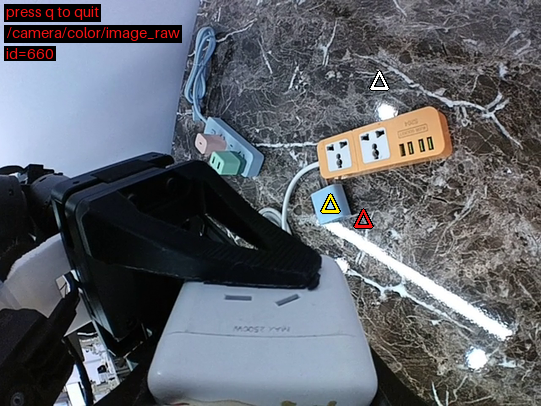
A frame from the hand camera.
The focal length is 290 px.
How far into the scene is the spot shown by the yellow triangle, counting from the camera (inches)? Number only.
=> 13.8
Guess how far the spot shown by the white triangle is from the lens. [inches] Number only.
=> 12.2
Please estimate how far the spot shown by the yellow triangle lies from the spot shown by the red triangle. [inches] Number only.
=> 1.8
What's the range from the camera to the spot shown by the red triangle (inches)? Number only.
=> 13.6
